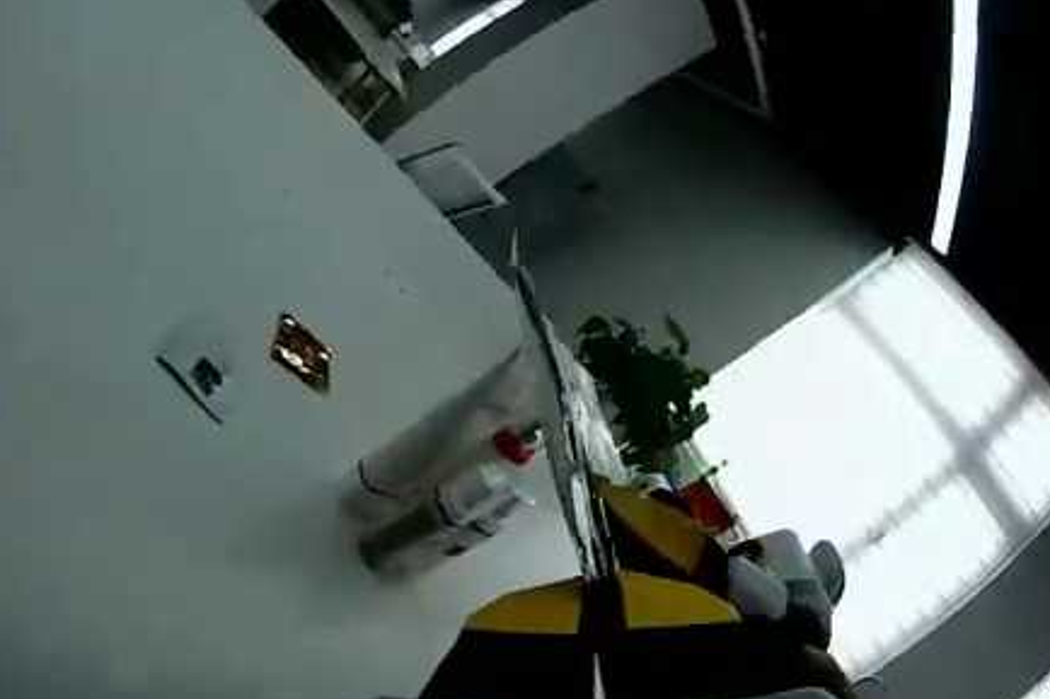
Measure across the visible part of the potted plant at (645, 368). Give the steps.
Physical span ~ 31.3 cm
Edge pixels: (623, 319), (678, 443)
Span in pixels = sqrt((678 - 623)**2 + (443 - 319)**2) = 136 px
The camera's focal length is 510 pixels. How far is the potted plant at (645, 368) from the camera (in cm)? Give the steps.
Distance = focal length * physical span / span in pixels = 510 * 31.3 / 136 = 117.4 cm
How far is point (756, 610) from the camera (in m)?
0.187
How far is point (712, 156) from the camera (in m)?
3.428
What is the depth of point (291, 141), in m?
0.617
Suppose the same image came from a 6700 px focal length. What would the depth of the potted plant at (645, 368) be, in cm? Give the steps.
Distance = focal length * physical span / span in pixels = 6700 * 31.3 / 136 = 1542.0 cm
